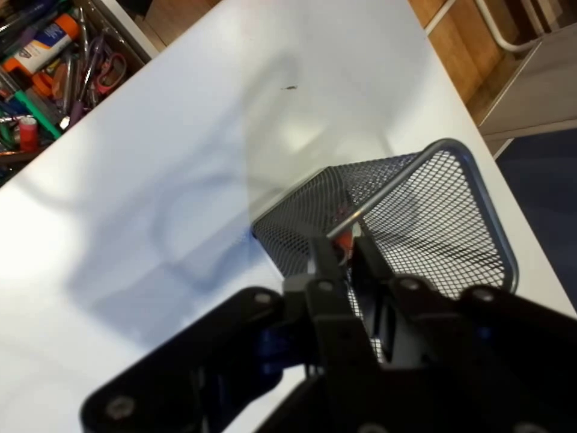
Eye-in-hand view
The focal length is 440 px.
What's the additional depth of the surface at x=185, y=257 compared with the surface at x=483, y=341? (Unit: centimetres) Answer: 17.3
Could you tell me how far apart the surface at x=369, y=233 and the surface at x=160, y=125 really are? (Unit: centimetres) Answer: 15.4
Checking: how far is the surface at x=369, y=233 from my camera right now? (Unit: centimetres) Answer: 30.5
Which is closest to the camera between the surface at x=517, y=80 and the surface at x=160, y=125? Answer: surface at x=160, y=125
depth of the surface at x=15, y=160
(Unit: centimetres) Answer: 49.9
The surface at x=526, y=128 — depth? (Unit: centimetres) Answer: 100.7
